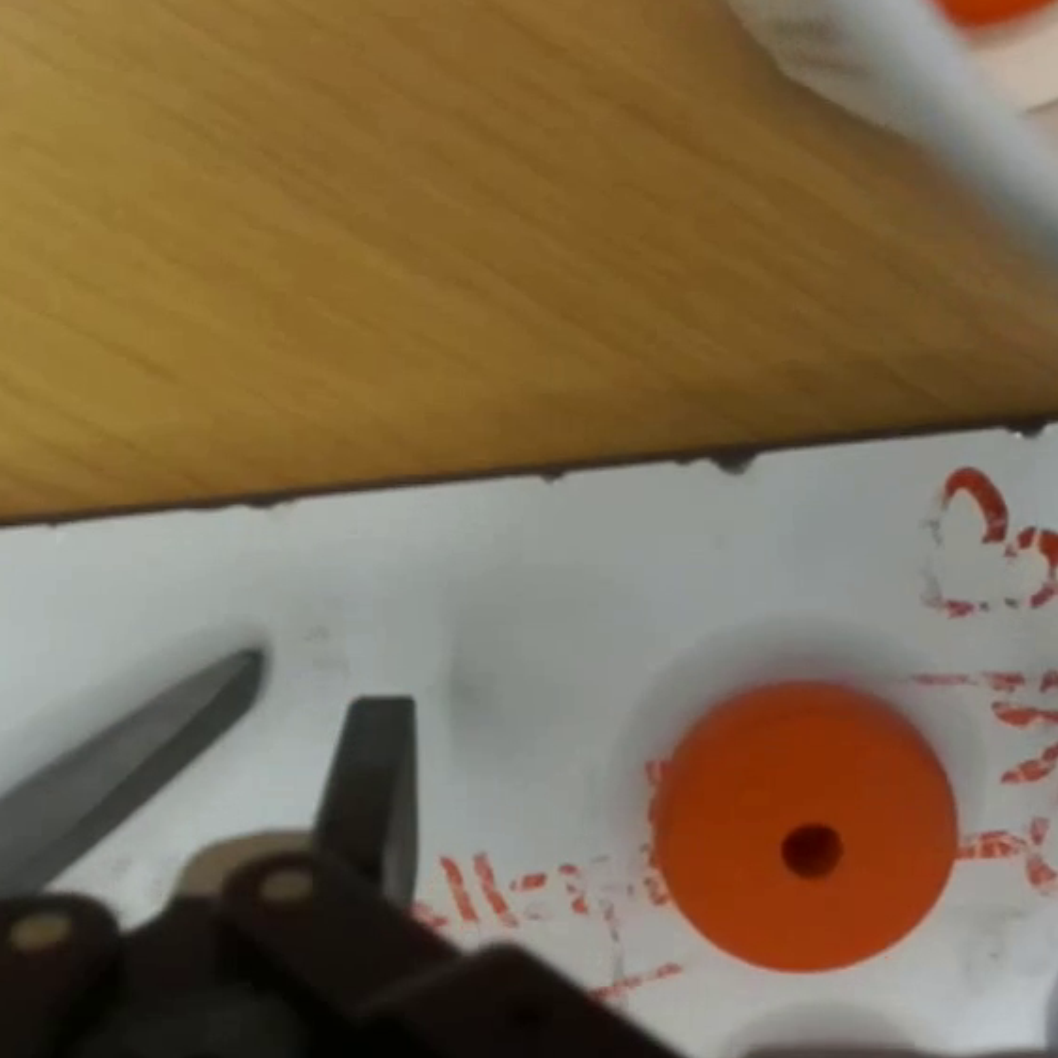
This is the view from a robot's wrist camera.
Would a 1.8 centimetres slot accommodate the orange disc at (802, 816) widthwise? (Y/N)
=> N
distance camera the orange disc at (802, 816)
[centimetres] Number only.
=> 16.8
